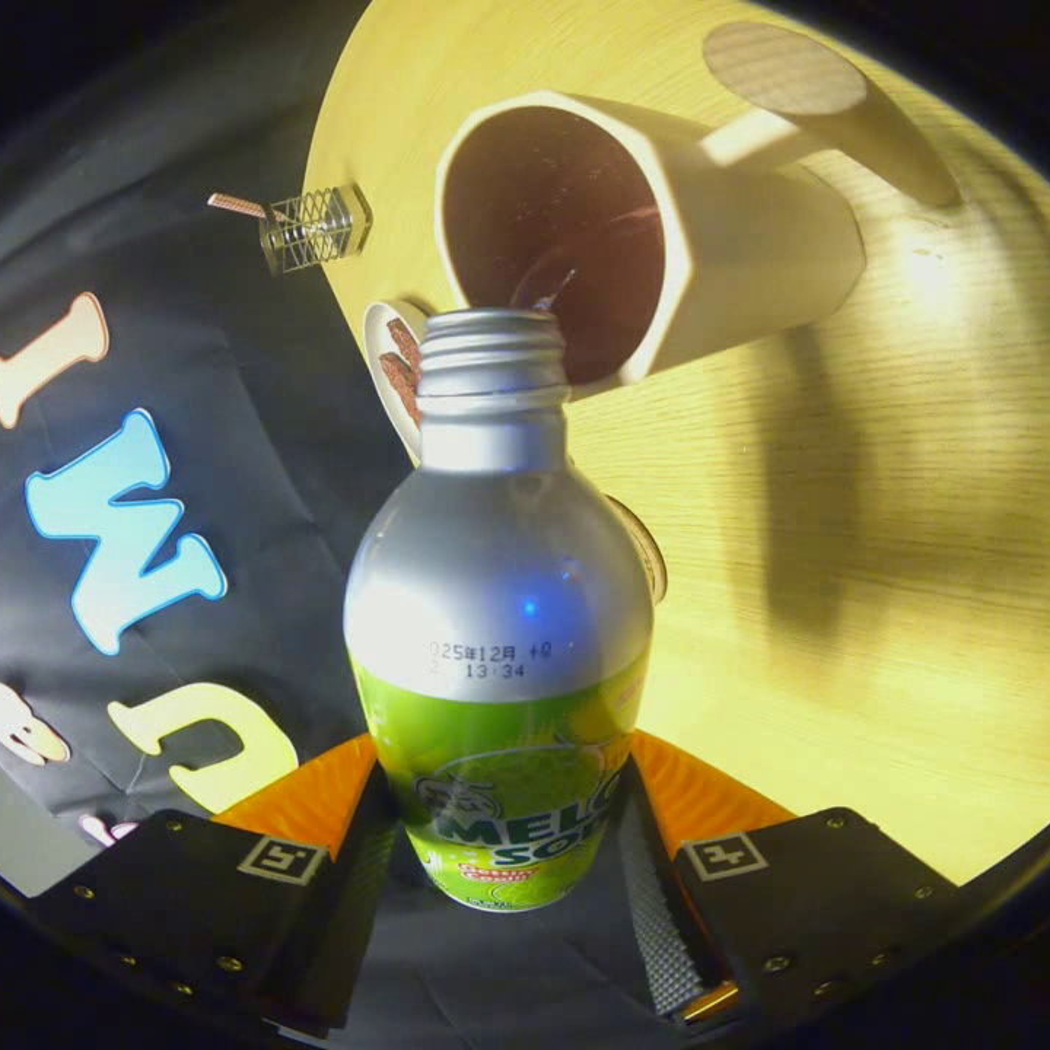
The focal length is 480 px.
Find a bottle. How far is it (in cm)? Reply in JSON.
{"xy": [496, 595], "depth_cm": 7.7}
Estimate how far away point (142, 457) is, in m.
0.585
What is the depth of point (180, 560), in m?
0.625
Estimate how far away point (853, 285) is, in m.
0.113
